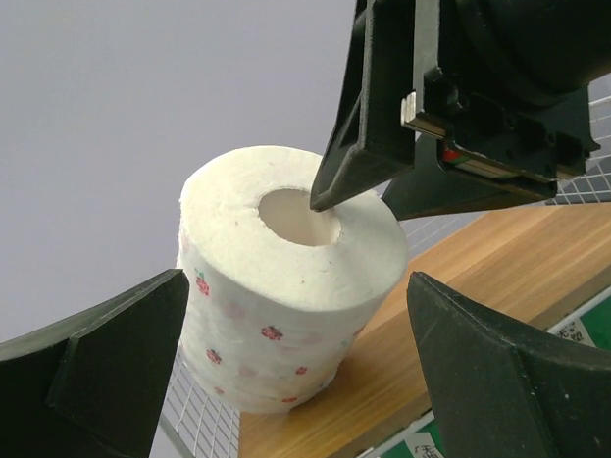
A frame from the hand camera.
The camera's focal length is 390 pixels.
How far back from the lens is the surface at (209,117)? 0.577m
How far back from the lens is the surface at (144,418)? 0.112m
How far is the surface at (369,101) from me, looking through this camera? 0.123m
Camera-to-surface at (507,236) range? 0.299m
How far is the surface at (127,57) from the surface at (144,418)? 0.568m
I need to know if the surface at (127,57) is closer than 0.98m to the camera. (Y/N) Y
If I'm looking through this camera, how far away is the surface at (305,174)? 0.204m
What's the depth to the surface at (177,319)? 0.139m
